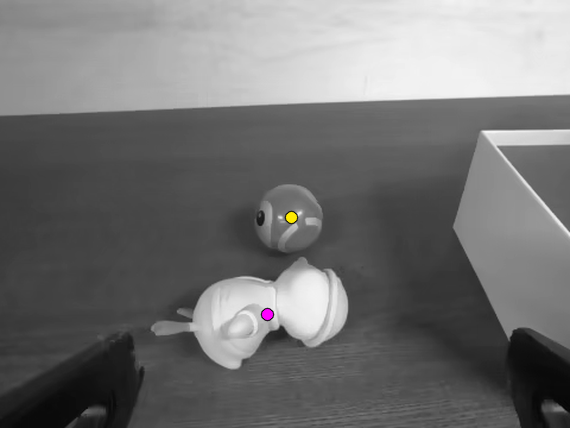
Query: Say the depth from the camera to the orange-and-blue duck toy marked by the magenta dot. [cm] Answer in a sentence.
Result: The orange-and-blue duck toy marked by the magenta dot sits about 24.2 centimeters away.
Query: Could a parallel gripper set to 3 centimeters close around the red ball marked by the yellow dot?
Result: no
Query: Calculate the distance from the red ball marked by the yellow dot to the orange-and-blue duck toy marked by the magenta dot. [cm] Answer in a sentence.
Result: I'd say 9.2 centimeters.
